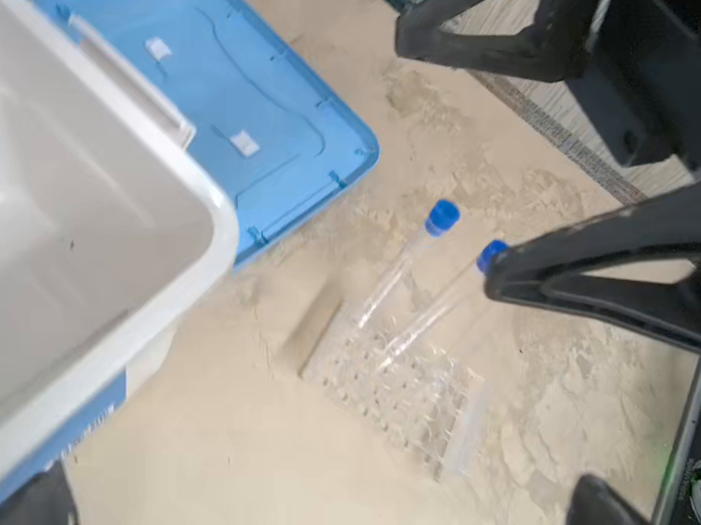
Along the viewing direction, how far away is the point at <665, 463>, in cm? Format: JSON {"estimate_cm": 49.2}
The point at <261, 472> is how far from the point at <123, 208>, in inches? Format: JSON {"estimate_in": 7.7}
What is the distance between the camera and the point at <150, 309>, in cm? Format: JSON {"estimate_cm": 21.9}
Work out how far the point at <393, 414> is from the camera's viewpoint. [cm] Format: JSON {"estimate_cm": 42.4}
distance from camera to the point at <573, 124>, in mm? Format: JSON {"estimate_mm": 689}
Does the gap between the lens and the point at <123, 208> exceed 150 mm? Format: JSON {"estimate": true}
